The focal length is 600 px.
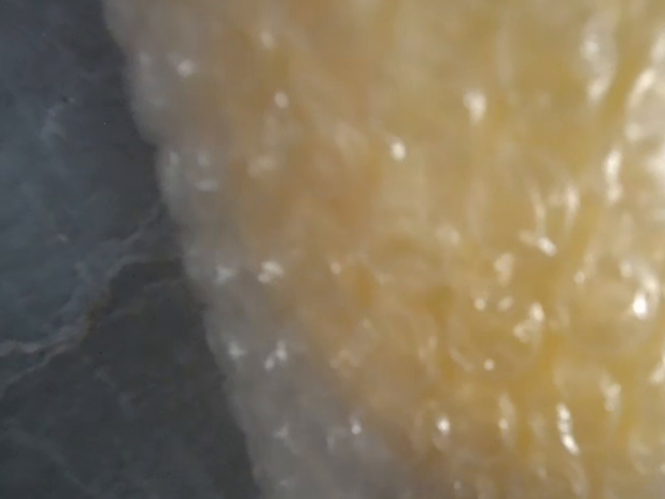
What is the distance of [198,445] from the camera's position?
0.357 feet

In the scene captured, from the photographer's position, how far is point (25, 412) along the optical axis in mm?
105

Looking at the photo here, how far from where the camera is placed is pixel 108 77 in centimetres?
11.6

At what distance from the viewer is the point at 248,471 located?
11.0 cm

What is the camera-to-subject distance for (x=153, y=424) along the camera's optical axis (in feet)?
0.355

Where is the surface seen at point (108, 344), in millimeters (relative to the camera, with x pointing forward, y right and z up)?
(109, -34, -15)

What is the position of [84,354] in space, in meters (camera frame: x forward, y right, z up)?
(0.108, -0.037, -0.017)

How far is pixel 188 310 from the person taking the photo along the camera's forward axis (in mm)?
112

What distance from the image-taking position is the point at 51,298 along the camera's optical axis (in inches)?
4.27

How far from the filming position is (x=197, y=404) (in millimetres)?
110

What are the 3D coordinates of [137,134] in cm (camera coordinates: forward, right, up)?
(11.5, -3.0, 1.6)

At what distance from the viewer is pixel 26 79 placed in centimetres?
11.3
